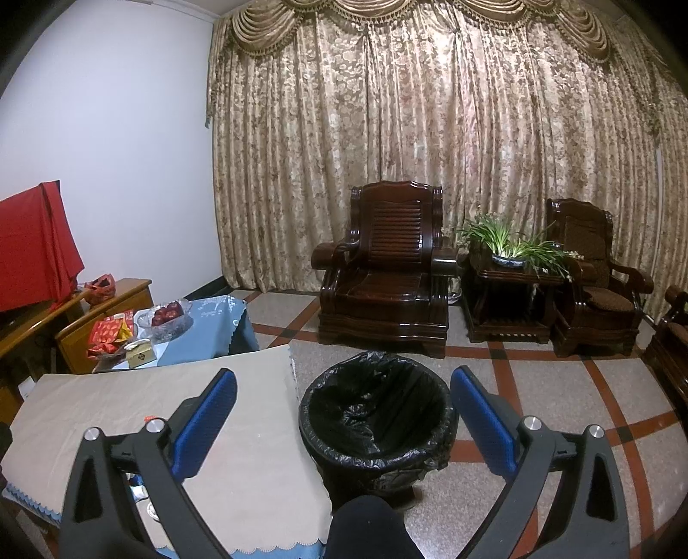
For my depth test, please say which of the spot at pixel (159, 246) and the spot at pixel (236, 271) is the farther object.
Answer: The spot at pixel (236, 271).
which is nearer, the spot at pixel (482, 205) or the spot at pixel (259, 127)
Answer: The spot at pixel (482, 205).
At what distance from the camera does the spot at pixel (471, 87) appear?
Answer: 1.47 m.
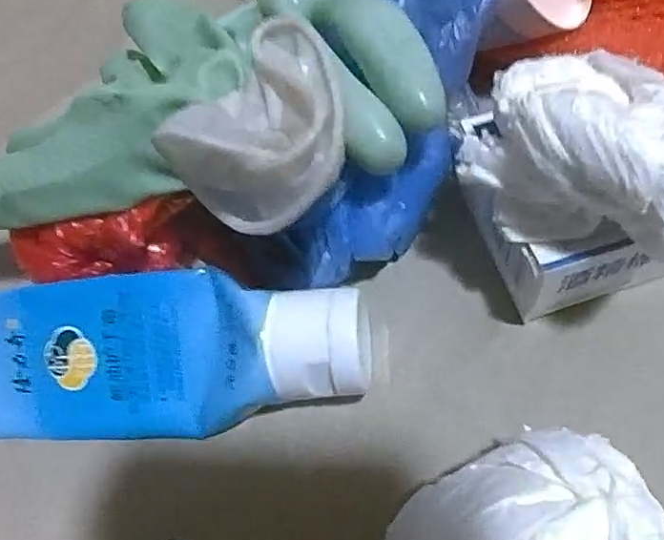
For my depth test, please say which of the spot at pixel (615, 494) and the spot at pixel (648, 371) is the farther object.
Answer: The spot at pixel (648, 371).
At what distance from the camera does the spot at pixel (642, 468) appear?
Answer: 0.13 m.
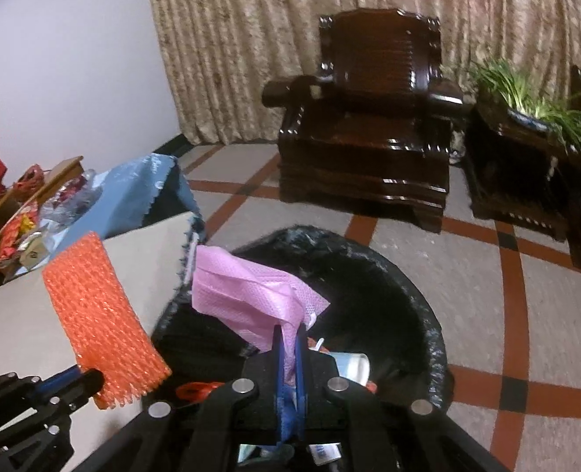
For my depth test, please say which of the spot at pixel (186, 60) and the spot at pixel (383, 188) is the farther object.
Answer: The spot at pixel (186, 60).
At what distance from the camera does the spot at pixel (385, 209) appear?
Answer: 1.24 m.
